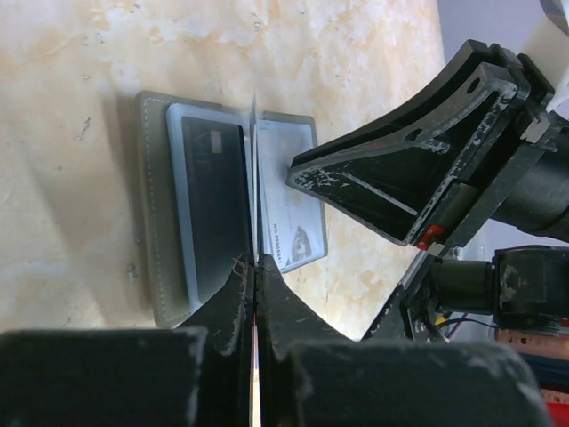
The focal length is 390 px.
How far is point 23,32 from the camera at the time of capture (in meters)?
0.133

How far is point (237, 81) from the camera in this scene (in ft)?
0.740

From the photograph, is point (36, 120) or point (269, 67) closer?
point (36, 120)

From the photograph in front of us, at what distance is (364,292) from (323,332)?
28.7cm

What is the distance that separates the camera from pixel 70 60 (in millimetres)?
147

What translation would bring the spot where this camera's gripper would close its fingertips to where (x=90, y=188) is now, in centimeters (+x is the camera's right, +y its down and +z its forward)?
(-6.9, -3.0, 0.3)

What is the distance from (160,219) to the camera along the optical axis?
0.166m

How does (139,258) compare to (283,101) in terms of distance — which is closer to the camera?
(139,258)

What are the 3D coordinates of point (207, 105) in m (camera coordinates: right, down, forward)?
(-0.042, -0.058, 0.205)

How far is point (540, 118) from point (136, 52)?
174mm

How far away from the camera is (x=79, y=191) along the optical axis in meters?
0.148

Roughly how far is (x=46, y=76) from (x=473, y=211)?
0.653 ft

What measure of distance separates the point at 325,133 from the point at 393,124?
0.093 meters

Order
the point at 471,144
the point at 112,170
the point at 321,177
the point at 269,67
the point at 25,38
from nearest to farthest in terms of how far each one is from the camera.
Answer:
the point at 25,38 → the point at 112,170 → the point at 471,144 → the point at 321,177 → the point at 269,67

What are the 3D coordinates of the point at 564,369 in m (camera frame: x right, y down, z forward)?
(0.476, 0.266, 0.685)

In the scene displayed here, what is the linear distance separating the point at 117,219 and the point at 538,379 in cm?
79.4

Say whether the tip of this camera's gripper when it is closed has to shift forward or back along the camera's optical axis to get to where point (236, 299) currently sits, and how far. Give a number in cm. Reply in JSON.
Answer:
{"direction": "back", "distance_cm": 5.2}

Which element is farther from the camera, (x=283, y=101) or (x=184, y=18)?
(x=283, y=101)

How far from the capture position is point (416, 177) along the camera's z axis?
21.4cm

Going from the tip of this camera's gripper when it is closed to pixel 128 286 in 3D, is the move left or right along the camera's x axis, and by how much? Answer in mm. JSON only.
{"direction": "left", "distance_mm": 58}

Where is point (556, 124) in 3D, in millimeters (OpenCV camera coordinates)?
(110, -36, 163)

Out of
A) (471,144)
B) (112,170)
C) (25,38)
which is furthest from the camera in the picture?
(471,144)

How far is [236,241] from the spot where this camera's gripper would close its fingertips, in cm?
5.1

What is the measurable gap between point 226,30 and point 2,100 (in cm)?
13.1

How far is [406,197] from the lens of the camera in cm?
21.9

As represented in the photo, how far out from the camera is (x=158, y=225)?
0.539ft

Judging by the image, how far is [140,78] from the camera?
0.172 metres
